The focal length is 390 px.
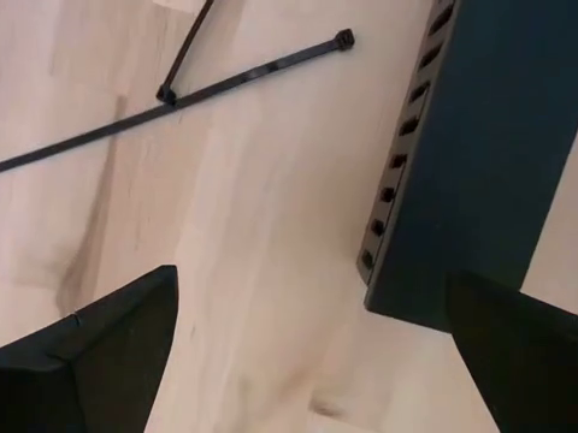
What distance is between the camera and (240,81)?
184 millimetres

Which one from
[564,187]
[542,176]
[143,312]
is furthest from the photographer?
[564,187]

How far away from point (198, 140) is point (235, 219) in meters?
0.04

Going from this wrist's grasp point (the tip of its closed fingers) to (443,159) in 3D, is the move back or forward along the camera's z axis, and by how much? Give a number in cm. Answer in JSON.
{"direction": "forward", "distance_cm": 2.5}

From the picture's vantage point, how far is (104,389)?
67 mm

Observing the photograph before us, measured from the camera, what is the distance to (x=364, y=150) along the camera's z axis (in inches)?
7.33

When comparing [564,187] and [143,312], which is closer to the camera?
[143,312]

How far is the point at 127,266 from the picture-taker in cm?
19.8

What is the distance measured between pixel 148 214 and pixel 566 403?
0.582 feet

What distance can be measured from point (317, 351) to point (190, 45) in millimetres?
163

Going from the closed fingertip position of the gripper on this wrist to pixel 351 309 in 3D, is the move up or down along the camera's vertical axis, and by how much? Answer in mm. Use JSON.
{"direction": "down", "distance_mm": 26}

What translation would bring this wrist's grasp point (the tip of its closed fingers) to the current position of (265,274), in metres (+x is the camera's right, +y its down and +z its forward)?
(-0.020, 0.009, 0.085)

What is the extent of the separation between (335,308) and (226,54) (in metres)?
0.13

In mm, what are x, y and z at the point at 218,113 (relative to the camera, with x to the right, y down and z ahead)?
(-34, -50, 188)

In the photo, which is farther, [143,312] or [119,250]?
[119,250]

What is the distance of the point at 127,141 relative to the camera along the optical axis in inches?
7.57

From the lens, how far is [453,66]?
131 mm

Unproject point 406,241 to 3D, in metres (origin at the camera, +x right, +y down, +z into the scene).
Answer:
(0.041, 0.009, 0.139)

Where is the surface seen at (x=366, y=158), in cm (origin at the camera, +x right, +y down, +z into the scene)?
(3.7, -2.8, 18.7)

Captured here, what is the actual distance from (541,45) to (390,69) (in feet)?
0.22

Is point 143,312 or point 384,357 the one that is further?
point 384,357

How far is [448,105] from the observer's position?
13.3cm

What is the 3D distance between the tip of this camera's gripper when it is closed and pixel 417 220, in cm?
5.0

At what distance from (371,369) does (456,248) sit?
9.0 cm

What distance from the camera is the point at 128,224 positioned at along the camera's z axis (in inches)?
7.71

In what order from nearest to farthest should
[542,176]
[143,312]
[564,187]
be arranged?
[143,312]
[542,176]
[564,187]

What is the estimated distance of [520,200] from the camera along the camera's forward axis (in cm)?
13.4
